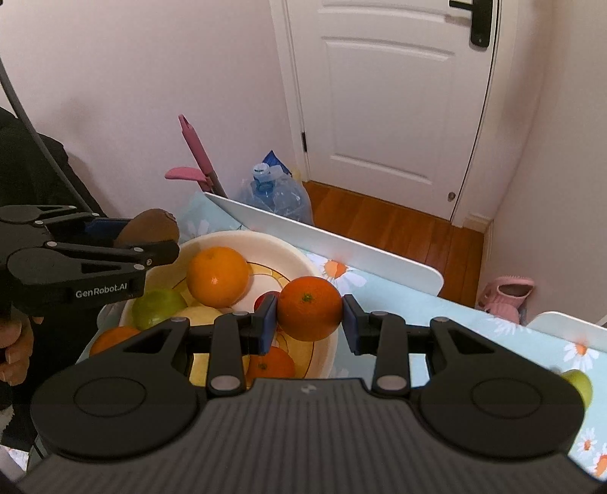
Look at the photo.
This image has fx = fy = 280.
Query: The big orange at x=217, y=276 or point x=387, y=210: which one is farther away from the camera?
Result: point x=387, y=210
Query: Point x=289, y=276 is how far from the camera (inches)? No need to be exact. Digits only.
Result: 10
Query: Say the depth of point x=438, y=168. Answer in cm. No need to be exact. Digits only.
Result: 107
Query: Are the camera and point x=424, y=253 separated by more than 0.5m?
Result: Yes
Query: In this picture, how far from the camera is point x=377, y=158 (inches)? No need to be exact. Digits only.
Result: 47
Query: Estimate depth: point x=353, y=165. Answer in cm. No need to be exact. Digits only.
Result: 130
